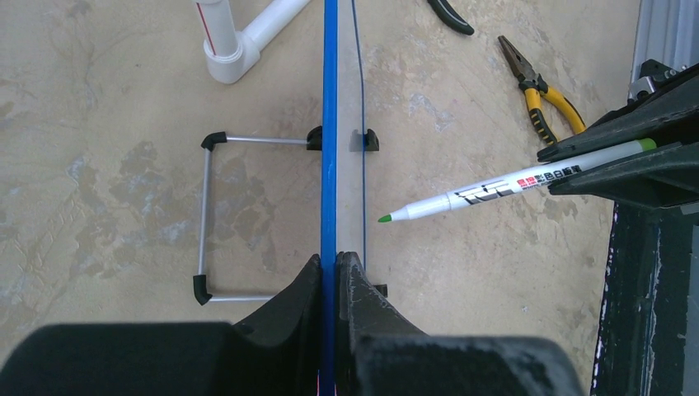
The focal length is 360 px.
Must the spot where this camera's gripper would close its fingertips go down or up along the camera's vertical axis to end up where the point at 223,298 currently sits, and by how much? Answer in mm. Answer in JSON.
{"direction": "down", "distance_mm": 62}

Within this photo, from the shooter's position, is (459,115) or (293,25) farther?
(459,115)

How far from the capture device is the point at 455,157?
400mm

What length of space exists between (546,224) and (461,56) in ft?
0.739

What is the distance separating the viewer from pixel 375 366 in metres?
0.034

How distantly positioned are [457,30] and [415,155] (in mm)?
175

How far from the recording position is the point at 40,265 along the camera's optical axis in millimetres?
291

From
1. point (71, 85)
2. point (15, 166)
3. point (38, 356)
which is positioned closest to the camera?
point (38, 356)

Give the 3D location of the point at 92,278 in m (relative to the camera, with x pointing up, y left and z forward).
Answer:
(-0.066, 0.222, 0.297)

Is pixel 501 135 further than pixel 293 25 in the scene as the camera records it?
Yes

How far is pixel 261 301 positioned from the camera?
0.324m

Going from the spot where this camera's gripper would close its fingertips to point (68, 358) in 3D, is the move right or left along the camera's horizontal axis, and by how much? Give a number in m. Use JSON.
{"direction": "left", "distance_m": 0.018}

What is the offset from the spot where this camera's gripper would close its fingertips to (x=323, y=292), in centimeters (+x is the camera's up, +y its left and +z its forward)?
(-0.7, 0.3, -2.8)

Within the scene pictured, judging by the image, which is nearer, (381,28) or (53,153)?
(53,153)

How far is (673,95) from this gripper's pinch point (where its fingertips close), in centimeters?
16.0

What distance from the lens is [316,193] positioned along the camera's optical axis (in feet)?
1.167

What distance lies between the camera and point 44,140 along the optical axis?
1.017 feet

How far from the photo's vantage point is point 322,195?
134 mm

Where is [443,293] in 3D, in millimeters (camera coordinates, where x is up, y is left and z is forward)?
(-95, -91, 365)

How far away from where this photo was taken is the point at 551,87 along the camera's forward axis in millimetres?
438

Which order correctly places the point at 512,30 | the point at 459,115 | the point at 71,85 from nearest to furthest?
the point at 71,85 < the point at 459,115 < the point at 512,30

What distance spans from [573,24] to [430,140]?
0.965 ft

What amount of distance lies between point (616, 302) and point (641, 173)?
0.339m

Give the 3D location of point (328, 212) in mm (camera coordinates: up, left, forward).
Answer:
(-4, 10, 132)

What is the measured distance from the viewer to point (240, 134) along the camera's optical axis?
13.78 inches

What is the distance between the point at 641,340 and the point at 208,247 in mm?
485

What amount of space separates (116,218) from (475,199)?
30.3 centimetres
